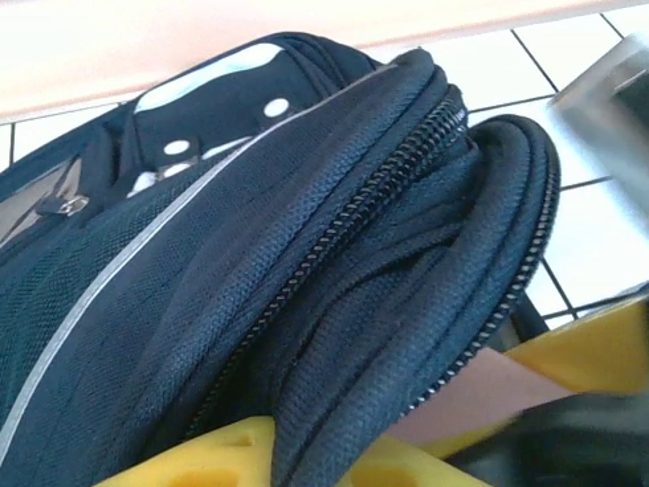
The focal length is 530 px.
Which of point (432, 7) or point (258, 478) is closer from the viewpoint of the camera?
point (258, 478)

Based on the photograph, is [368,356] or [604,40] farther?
[604,40]

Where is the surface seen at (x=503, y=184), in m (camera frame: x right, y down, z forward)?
(0.027, -0.009, 0.083)

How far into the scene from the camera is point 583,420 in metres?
0.08

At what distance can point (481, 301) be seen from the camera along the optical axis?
75 mm

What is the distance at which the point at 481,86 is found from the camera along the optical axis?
505mm

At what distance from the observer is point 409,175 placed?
0.09 meters

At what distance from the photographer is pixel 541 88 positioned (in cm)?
50.6

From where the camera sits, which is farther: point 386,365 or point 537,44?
point 537,44

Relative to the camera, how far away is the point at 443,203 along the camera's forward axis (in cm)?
8.9

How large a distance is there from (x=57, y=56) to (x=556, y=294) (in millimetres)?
463

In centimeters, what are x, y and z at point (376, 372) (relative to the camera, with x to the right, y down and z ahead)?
(0.7, 1.7, 6.9)

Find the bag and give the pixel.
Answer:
(194,258)

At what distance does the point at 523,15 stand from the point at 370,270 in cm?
56.9

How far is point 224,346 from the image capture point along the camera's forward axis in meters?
0.09

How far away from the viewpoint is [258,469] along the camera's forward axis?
0.07 m
